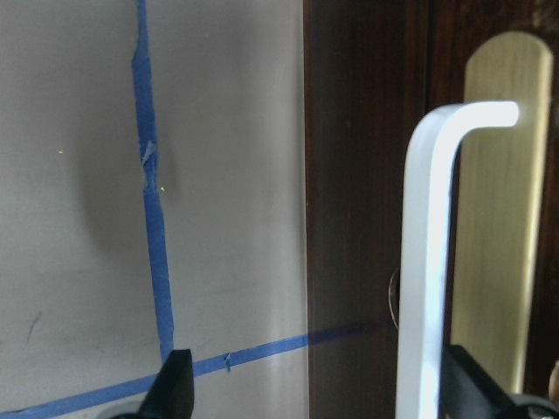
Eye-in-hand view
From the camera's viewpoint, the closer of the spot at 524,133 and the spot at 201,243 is the spot at 524,133.
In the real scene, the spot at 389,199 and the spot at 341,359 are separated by 0.119 m, point to point.
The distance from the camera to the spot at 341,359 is 0.259 m.
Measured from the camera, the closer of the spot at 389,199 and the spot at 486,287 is the spot at 486,287.
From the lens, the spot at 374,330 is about 0.223 m away.
